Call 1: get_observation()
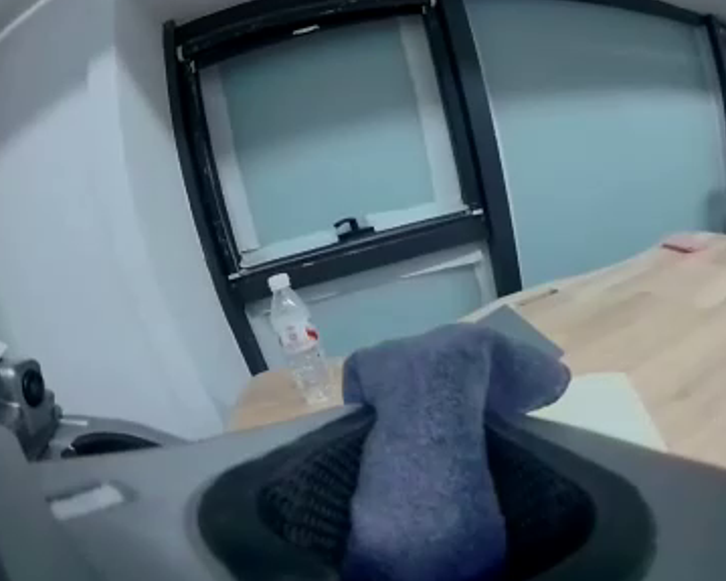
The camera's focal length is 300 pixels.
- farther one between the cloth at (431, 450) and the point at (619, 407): the point at (619, 407)
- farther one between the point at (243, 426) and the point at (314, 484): the point at (243, 426)
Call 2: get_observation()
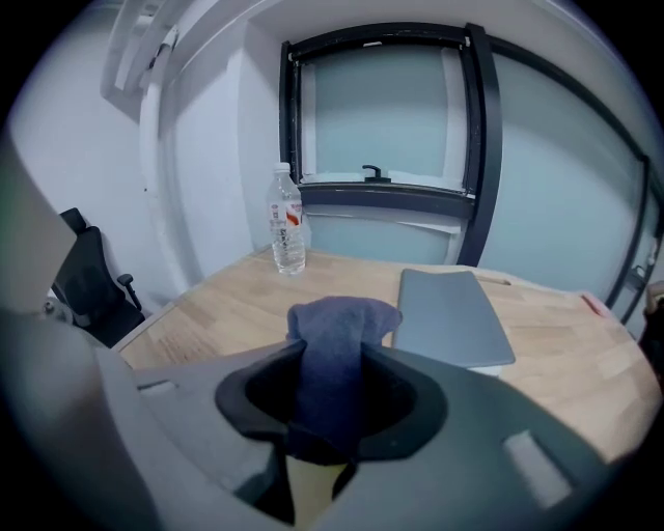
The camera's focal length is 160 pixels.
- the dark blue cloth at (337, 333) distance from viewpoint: 91 millimeters
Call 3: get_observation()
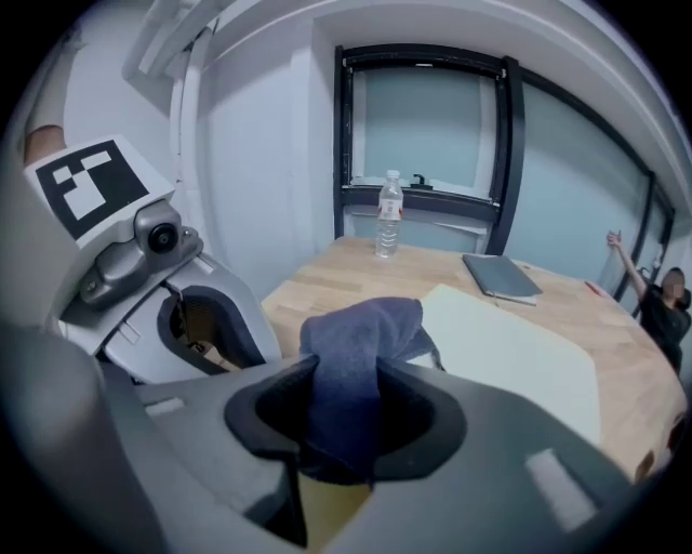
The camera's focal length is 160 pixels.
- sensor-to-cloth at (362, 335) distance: 101 millimeters
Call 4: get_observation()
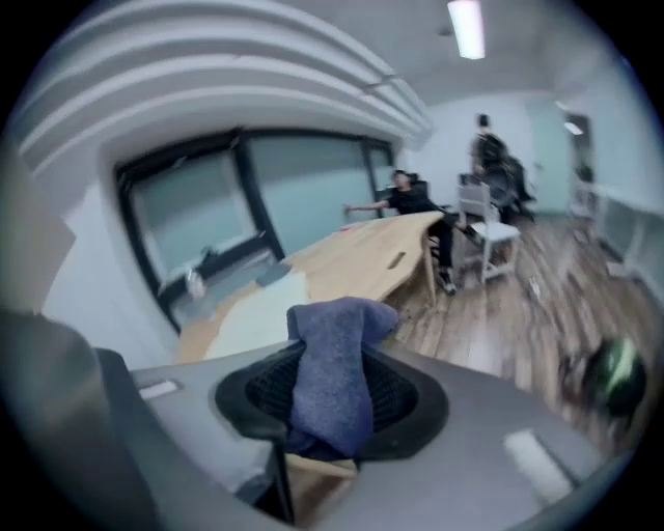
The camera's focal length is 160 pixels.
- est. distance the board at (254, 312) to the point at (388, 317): 345 millimeters
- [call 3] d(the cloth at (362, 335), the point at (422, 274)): 321 millimeters
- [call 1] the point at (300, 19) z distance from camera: 755 millimeters
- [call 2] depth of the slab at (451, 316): 189 millimeters
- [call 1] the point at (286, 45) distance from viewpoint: 842 millimeters
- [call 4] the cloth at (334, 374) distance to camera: 83 millimeters
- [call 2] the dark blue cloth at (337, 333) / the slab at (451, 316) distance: 199 millimeters
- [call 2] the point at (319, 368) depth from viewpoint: 79 millimeters
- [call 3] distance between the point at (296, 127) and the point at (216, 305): 774 millimeters
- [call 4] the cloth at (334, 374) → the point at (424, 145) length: 3997 millimeters
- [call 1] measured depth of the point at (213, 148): 934 millimeters
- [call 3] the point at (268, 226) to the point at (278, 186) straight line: 218 millimeters
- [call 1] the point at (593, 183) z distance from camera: 957 millimeters
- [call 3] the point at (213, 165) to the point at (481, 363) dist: 1345 millimeters
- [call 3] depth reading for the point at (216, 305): 87 millimeters
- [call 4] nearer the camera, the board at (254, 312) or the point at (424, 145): the board at (254, 312)
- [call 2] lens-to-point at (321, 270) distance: 365 millimeters
